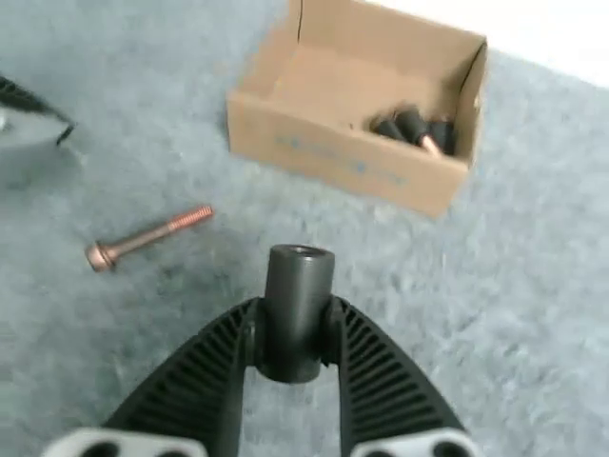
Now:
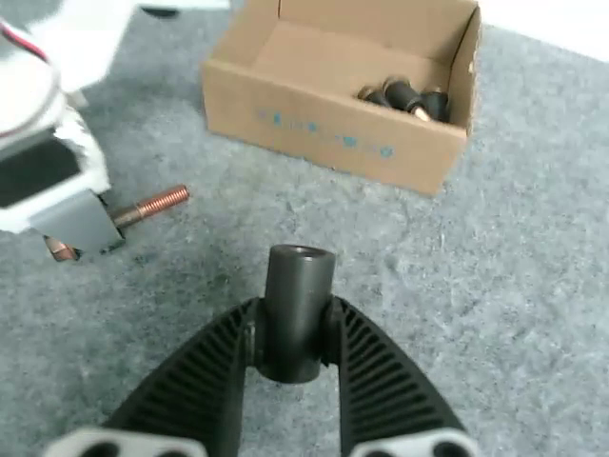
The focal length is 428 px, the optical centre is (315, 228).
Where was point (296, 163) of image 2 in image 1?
[311, 184]
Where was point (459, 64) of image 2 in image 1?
[466, 94]
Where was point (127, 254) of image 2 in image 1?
[157, 267]
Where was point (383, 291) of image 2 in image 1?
[387, 306]
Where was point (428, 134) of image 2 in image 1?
[433, 168]
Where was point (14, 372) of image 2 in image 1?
[57, 370]
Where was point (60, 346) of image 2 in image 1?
[98, 347]
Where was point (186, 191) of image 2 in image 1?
[211, 209]
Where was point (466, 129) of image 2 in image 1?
[468, 163]
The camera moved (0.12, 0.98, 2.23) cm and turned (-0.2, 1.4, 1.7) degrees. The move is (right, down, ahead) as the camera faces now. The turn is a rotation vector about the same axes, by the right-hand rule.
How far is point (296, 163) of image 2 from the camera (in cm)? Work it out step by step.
Match in image 1: (311, 184)
Lens distortion: small
With the camera's turn undone = (311, 184) rotated by (0.2, -1.4, -1.7) degrees = (299, 183)
Shift in y = 183 - 163 = 20 px
Pixels from centre = 183 - 228 = -45 px
Depth = (focal length × move down - pixels from centre × move ahead) / shift = (428 × 0.98 - (-45) × 2.23) / 20 = (419.44 - (-100.35)) / 20 = 519.79 / 20 = 26.0 cm
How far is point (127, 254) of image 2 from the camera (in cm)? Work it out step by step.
Match in image 1: (157, 267)
Lens distortion: small
With the camera's turn undone = (157, 267) rotated by (0.2, -1.4, -1.7) degrees = (146, 271)
Shift in x = 146 - 127 = 19 px
Pixels from centre = 146 - 315 = -169 px
Depth = (focal length × move right - pixels from centre × move ahead) / shift = (428 × 0.12 - (-169) × 2.23) / 19 = (51.36 - (-376.87)) / 19 = 428.23 / 19 = 22.5 cm
